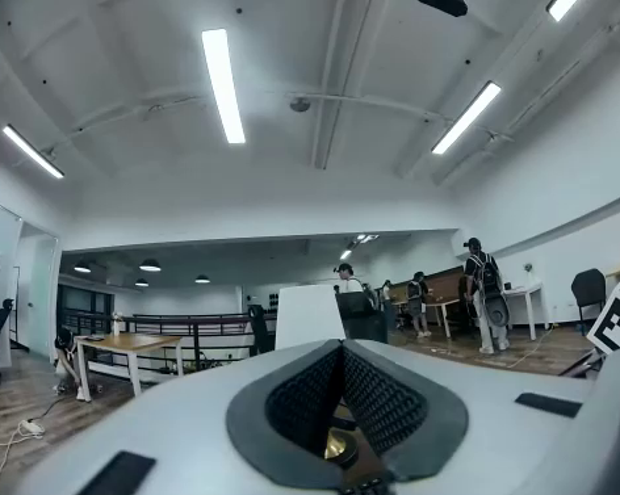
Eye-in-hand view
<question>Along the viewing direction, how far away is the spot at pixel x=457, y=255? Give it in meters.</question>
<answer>It's roughly 3.606 meters from the lens.</answer>
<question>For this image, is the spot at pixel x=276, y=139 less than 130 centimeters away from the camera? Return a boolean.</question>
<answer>false</answer>
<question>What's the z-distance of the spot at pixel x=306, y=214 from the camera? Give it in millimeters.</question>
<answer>Estimated at 3338 millimeters.</answer>
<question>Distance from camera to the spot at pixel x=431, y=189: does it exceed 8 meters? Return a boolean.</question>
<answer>false</answer>
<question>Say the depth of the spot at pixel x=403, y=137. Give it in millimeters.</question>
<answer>It's about 2859 millimeters away.</answer>
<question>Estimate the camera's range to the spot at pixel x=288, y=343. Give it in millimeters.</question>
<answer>Around 366 millimeters.</answer>
